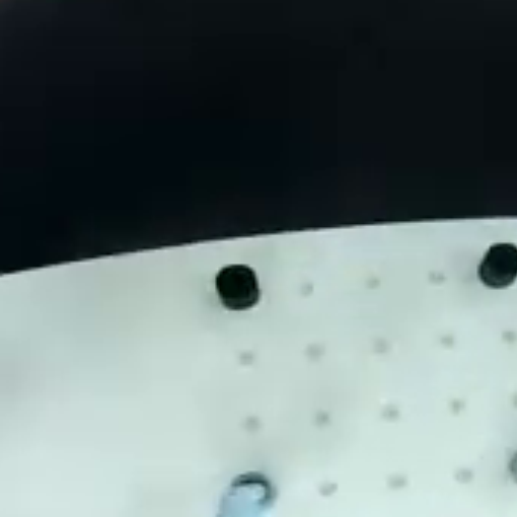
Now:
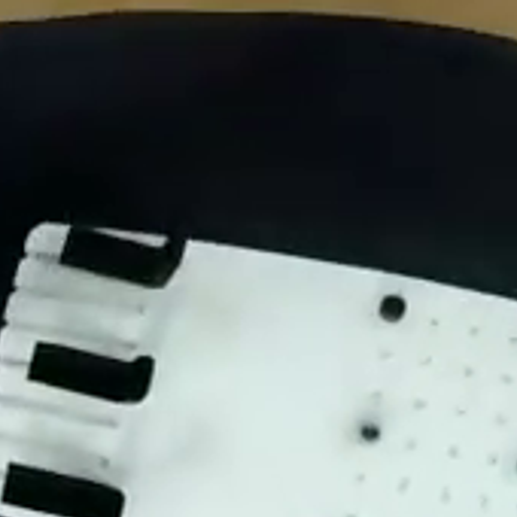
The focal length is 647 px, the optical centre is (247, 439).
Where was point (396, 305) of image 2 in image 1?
[243, 279]
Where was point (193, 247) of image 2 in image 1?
out of view
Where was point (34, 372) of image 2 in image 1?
out of view
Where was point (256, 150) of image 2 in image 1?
[12, 138]
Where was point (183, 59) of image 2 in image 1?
out of view
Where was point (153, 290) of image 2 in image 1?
out of view
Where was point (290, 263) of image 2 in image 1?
[77, 269]
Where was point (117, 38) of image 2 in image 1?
out of view
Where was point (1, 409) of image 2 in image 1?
out of view
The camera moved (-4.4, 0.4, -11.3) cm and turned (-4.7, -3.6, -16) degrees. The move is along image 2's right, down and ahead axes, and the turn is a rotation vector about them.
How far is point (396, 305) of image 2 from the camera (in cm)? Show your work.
Same point in image 1: (243, 279)
Lens distortion: too large to triangulate
Depth ≈ 28.7 cm
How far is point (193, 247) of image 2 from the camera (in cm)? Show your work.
Same point in image 1: out of view, so can't triangulate
Depth ≈ 31.5 cm
